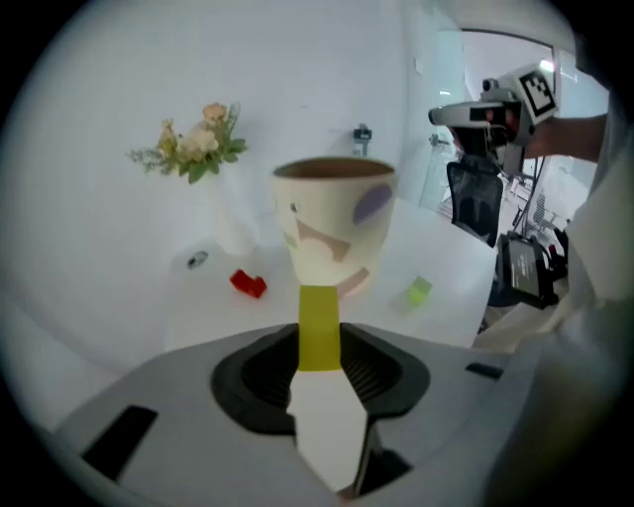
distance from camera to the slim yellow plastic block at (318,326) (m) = 0.099
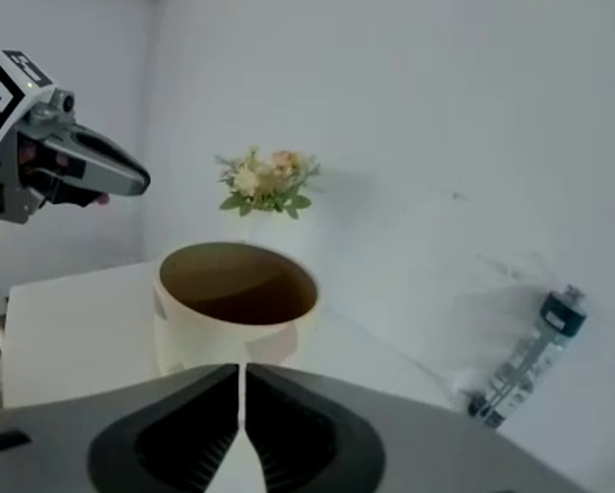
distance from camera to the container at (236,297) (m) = 0.343
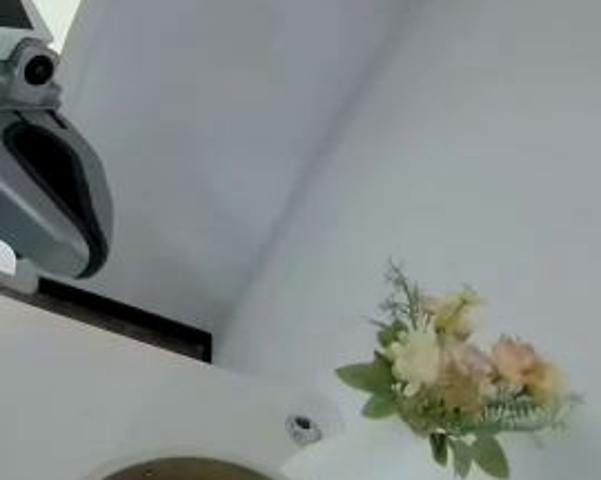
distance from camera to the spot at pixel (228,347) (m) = 1.359
